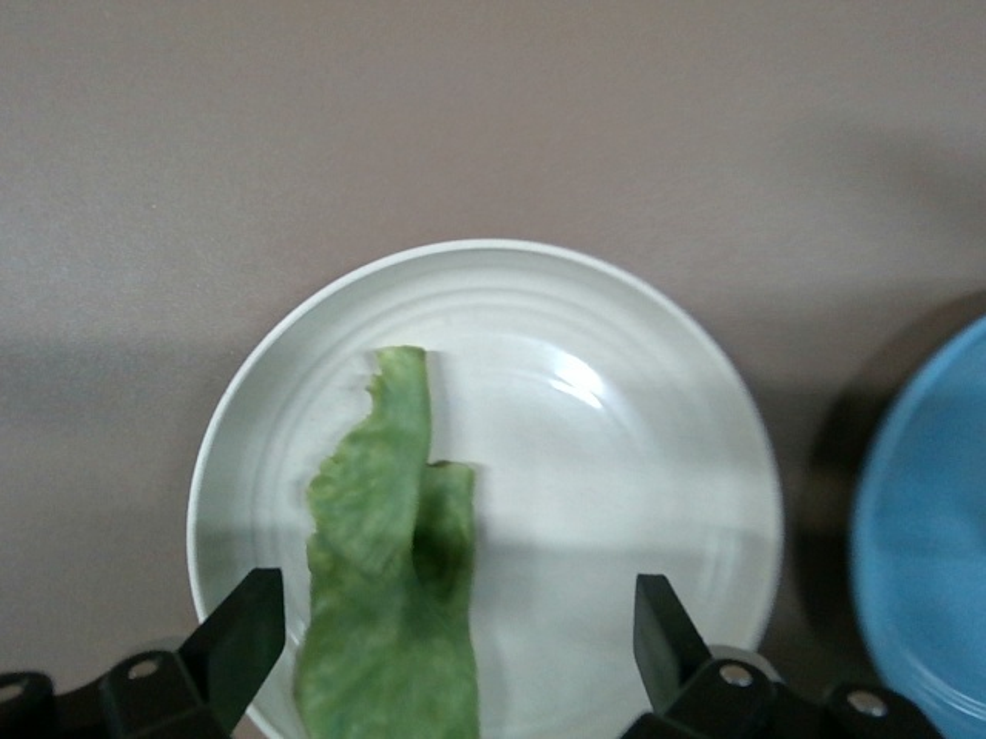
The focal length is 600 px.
The three-part move needed to put the fingertips on the green lettuce leaf at 385,658 is 0.028 m to the left, 0.038 m down and 0.037 m forward.
The planar move that aligns the end effector with the blue plate at 932,493 is 0.178 m to the right and 0.011 m up.
The gripper's remaining advance to be level with the blue plate at 932,493 is 0.065 m.
